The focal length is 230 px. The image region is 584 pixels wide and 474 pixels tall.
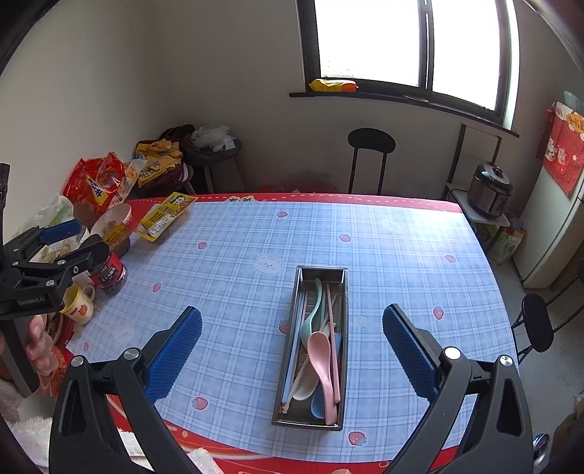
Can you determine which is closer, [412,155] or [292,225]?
[292,225]

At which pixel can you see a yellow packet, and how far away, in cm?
(166, 215), 58.2 cm

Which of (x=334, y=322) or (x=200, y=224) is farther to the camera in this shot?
(x=200, y=224)

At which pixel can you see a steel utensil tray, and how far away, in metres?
(296, 284), 0.394 metres

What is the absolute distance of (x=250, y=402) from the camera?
11.24 inches

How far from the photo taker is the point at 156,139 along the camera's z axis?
1031 mm

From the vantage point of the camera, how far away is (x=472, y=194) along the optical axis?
98.3cm

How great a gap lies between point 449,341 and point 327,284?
0.894 feet

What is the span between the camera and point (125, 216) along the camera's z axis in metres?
0.65

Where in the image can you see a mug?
(79, 301)

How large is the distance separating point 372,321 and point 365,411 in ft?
0.53

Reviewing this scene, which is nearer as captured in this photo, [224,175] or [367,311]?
[367,311]

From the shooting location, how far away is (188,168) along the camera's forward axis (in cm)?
97.9

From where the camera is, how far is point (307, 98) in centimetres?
103.5

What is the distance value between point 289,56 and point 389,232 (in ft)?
3.42

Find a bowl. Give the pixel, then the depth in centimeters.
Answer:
(113, 219), 65.6 centimeters

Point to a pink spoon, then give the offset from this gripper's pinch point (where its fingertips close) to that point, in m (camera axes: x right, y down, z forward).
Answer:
[320, 354], offset (0.044, 0.133, 0.180)

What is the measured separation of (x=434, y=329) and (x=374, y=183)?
3.782 ft

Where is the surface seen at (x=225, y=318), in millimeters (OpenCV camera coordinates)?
(-124, 145, 398)

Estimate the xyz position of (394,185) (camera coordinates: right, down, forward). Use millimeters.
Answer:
(680, -372, 1331)

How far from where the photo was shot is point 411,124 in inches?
40.29

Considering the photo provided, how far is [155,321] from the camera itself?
39.6cm

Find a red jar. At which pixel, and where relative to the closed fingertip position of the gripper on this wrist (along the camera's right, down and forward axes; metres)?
(110,272), offset (-0.445, 0.037, 0.288)
